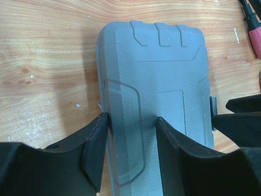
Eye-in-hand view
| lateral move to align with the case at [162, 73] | right by 2.8 cm |
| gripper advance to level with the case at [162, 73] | 3.4 cm |
